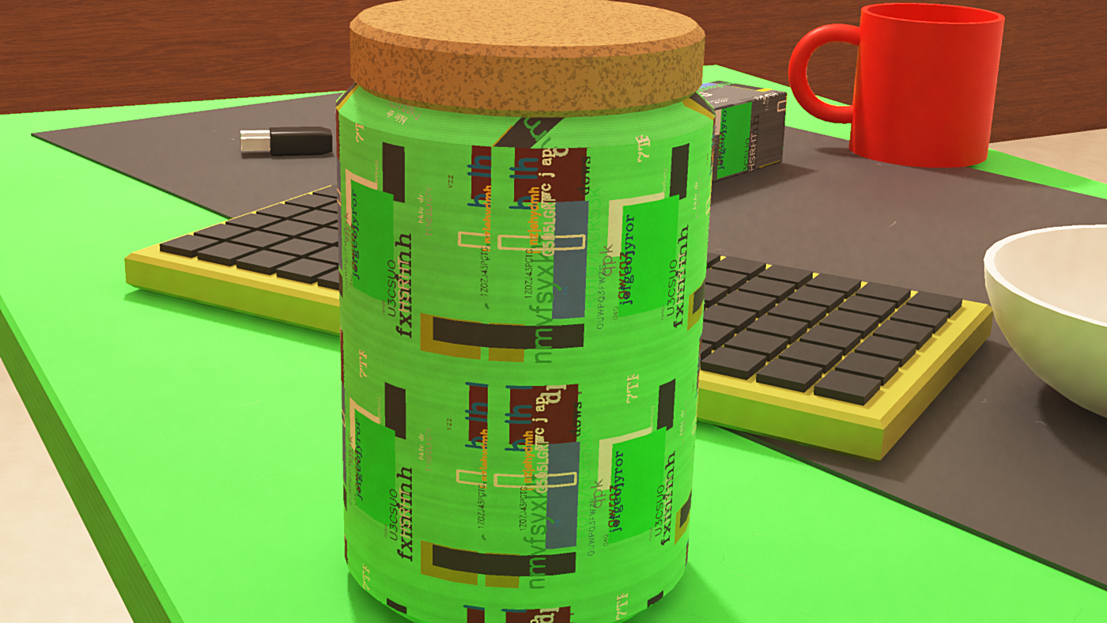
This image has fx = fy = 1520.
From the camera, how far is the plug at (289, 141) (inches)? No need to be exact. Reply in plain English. I'd estimate 31 inches.
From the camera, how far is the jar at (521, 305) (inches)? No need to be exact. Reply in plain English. I'd estimate 13 inches.
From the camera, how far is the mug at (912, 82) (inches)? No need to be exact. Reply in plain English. I'd estimate 32 inches.
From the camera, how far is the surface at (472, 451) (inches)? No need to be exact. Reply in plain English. I'd estimate 13 inches.
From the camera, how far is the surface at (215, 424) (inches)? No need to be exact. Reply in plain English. I'd estimate 19 inches.
